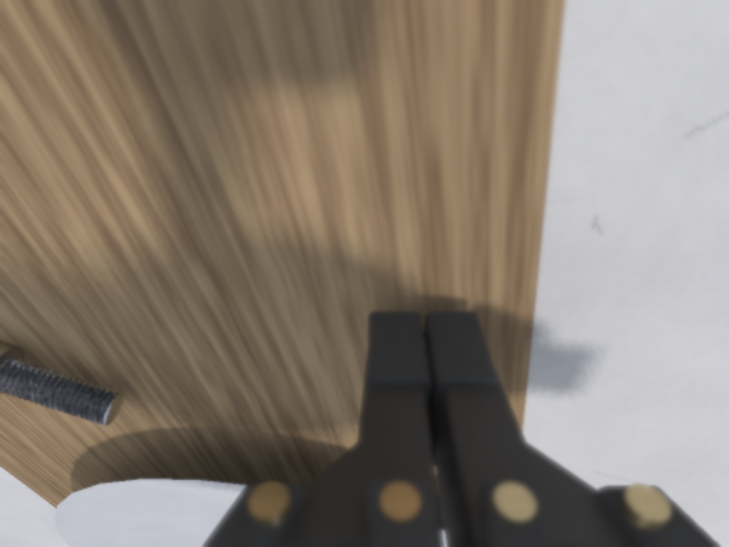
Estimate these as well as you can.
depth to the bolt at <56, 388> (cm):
13
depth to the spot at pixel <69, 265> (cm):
11
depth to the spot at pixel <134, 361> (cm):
13
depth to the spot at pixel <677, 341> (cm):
9
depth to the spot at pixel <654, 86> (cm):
6
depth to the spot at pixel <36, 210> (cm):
10
